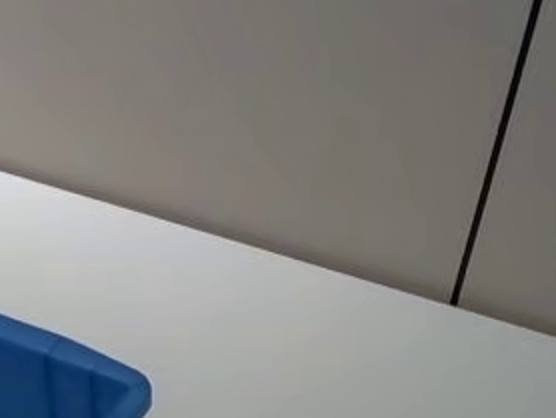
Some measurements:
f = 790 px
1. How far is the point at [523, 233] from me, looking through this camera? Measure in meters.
0.473 meters from the camera.
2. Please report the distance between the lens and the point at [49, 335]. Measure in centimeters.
Estimated at 33.6 centimeters.
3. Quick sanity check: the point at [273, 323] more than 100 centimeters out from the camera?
No.
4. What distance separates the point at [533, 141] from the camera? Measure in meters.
Its depth is about 0.449 meters.
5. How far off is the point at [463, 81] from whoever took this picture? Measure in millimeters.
451 millimeters or so.
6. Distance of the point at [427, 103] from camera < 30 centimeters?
No.
